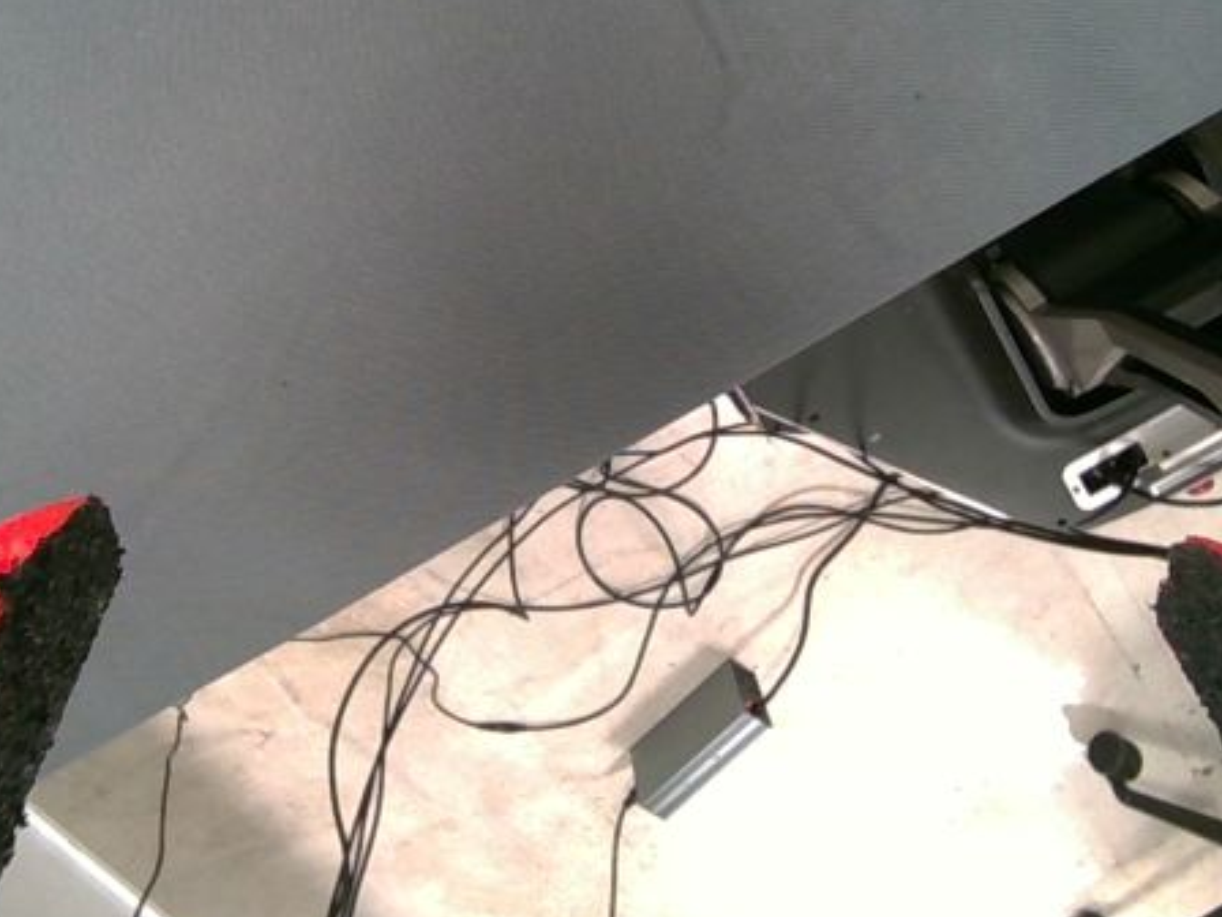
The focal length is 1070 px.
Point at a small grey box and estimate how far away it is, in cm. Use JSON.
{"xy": [699, 735], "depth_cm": 141.1}
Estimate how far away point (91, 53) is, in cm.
22.0
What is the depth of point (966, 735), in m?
1.530
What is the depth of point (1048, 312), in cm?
82.6
